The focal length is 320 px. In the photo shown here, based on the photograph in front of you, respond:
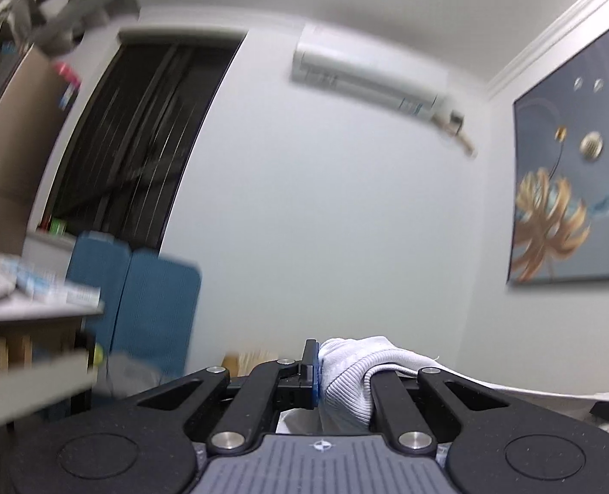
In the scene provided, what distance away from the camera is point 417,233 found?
1503 millimetres

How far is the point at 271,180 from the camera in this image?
4.906 feet

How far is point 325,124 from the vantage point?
155.4 cm

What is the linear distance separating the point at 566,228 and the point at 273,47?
1.734 meters

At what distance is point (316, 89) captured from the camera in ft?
5.173

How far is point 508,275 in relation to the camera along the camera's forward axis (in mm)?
1182

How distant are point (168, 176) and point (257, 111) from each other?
0.570 m

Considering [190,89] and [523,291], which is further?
[190,89]

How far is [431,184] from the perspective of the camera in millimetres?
1550

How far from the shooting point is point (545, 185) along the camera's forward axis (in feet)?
3.387

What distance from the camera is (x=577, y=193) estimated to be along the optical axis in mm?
839

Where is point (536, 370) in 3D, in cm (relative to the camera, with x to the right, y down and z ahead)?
(83.7, 43.7, 86.5)

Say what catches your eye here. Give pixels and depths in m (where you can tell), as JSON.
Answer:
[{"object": "taut band", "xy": [534, 394]}, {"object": "air conditioner", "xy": [371, 79], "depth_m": 1.456}, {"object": "desk", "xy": [32, 315]}, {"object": "painting", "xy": [590, 178], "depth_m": 0.773}, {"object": "white garment", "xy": [354, 371]}]

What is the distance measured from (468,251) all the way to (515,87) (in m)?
1.004

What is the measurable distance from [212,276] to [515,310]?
1.338m

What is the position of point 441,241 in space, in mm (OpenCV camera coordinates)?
(688, -37, 1506)

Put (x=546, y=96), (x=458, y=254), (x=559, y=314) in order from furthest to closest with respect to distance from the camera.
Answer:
1. (x=458, y=254)
2. (x=546, y=96)
3. (x=559, y=314)

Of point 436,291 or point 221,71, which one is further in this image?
point 221,71
